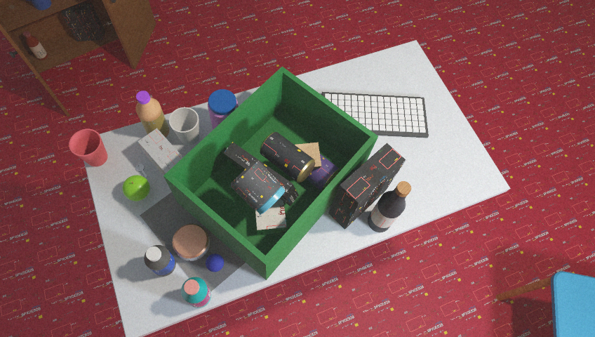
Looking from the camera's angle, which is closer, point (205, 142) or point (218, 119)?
point (205, 142)

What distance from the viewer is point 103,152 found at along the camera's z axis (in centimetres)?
112.3

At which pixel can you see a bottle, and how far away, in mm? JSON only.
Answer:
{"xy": [389, 208], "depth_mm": 991}

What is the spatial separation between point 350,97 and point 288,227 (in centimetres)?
42.4

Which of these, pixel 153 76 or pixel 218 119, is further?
pixel 153 76

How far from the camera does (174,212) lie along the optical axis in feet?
3.653

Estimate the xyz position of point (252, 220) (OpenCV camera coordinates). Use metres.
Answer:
(-0.114, 0.130, 1.115)

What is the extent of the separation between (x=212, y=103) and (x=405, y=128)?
53.3 cm

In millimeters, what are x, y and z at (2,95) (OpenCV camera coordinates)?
(-1515, -377, 2274)

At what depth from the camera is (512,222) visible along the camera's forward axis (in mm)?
2160

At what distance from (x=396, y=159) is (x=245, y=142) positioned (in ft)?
1.370

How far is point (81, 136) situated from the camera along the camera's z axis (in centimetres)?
111.1

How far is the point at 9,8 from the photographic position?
2.106 m

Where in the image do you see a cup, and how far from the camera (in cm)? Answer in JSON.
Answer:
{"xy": [87, 146], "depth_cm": 114.6}

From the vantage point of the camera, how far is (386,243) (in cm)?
207.4

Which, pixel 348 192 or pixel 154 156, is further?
pixel 154 156

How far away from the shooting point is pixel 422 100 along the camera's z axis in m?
1.288

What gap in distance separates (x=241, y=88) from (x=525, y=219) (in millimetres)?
1593

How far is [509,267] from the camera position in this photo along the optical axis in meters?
2.064
